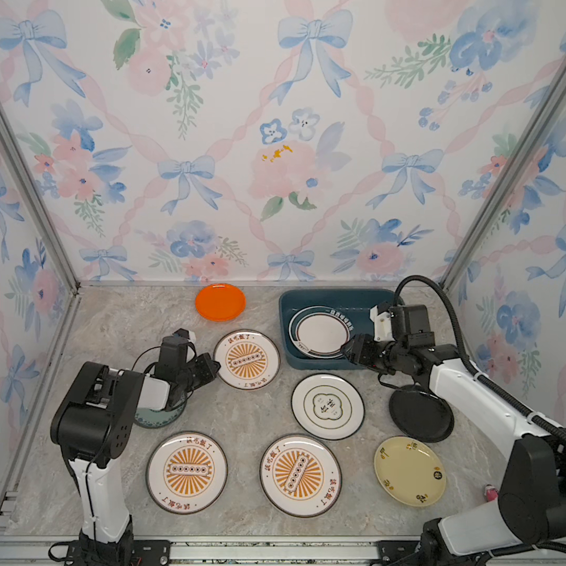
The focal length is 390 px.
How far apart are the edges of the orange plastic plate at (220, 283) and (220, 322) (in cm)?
13.2
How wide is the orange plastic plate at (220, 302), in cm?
15.3
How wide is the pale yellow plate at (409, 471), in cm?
15.0
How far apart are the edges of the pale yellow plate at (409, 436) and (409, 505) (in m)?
0.15
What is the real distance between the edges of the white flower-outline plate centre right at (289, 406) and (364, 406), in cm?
18.6
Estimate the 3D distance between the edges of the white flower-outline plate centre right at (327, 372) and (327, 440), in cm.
17.7
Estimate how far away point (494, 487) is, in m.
0.84
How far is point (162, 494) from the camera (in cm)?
82.7
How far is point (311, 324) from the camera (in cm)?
111.6
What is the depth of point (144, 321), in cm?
113.4
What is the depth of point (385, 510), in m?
0.82
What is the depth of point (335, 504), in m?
0.81
